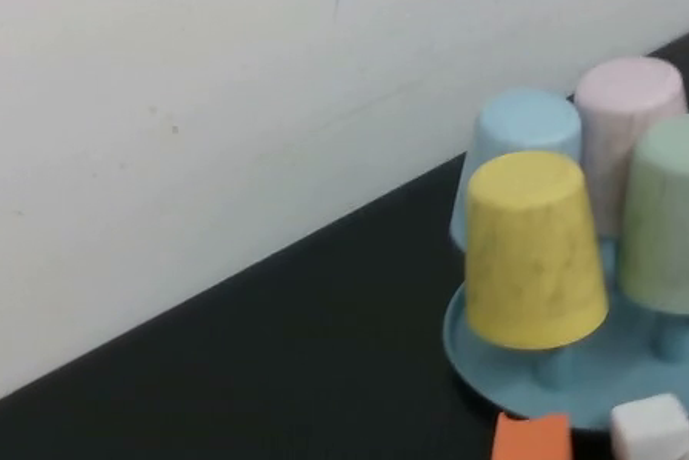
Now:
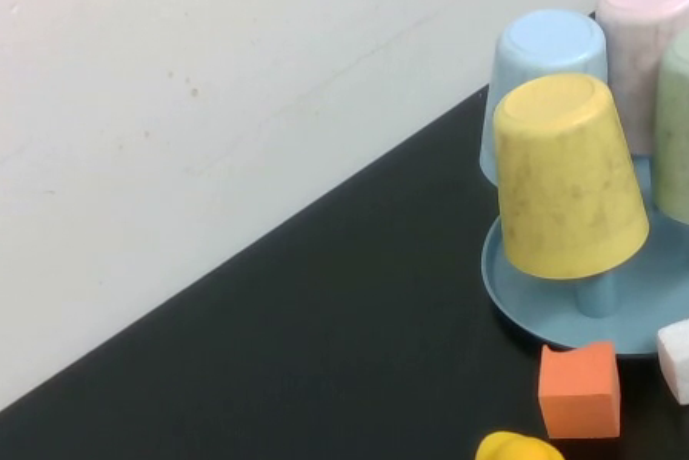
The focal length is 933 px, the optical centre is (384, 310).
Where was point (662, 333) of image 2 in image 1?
[616, 410]
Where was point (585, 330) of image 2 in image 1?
[540, 400]
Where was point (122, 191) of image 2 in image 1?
[95, 221]
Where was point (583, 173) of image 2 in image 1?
[553, 249]
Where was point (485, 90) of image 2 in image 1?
[462, 157]
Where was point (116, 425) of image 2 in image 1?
[63, 456]
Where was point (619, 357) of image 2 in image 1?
[572, 431]
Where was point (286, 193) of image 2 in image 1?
[259, 238]
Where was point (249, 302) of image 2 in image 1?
[212, 343]
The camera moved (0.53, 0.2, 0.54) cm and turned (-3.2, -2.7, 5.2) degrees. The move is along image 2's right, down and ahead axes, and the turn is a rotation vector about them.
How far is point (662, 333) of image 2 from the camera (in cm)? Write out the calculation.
Same point in image 1: (616, 410)
Lens distortion: small
Without the rotation = (616, 410) rotated by (3.2, 2.7, -5.2) degrees = (668, 335)
Disparity in x = 668 - 662 = 6 px, too small to triangulate
Estimated depth ~ 51.4 cm
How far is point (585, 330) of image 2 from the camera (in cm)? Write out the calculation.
Same point in image 1: (540, 400)
Lens distortion: small
Without the rotation = (540, 400) rotated by (3.2, 2.7, -5.2) degrees = (590, 332)
Disparity in x = 590 - 585 = 5 px, too small to triangulate
Estimated depth ~ 56.8 cm
